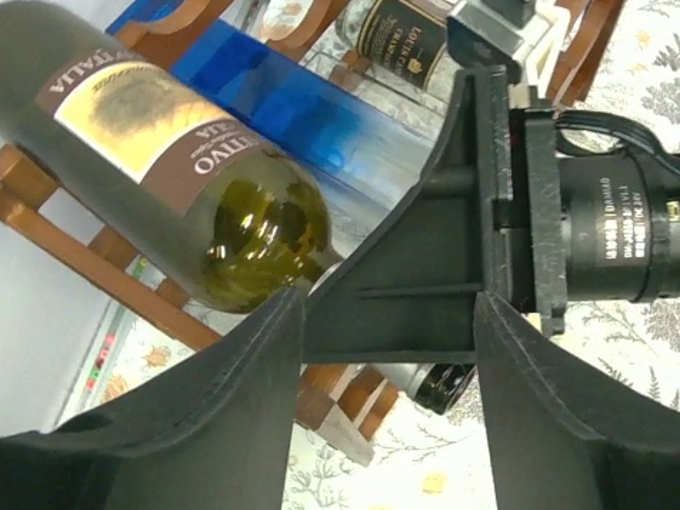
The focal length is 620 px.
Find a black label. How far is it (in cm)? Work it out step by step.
Position in the image: (403, 35)
Endpoints: (367, 18), (438, 58)
Span in pixels = √((438 - 367)² + (58 - 18)²) = 81 px
Real span ≈ 7.8 cm
Depth = focal length × real span / span in pixels = 620 × 7.8 / 81 = 59.7 cm
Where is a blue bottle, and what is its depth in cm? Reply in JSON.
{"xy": [349, 142], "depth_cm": 42.2}
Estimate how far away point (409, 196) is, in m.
0.215
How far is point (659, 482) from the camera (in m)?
0.046
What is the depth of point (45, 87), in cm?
26.9
